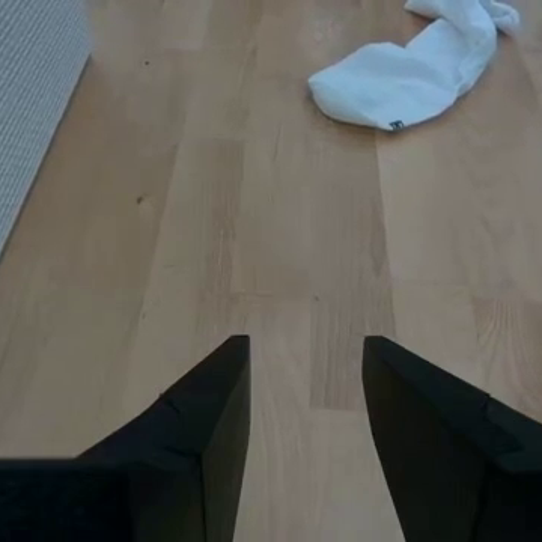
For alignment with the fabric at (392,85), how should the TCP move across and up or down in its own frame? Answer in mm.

right 78 mm; up 64 mm

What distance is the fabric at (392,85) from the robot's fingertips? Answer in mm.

286 mm

